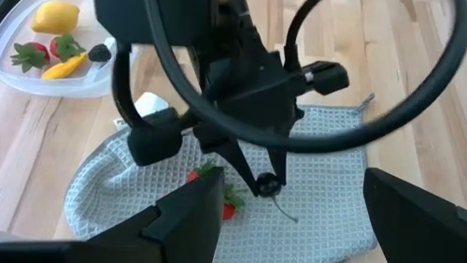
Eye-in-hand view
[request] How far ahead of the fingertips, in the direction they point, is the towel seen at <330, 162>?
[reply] 21.7 centimeters
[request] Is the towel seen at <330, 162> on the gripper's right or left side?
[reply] Right
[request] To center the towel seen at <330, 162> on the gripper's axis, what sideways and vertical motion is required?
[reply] Right: 6.1 centimeters; down: 10.1 centimeters
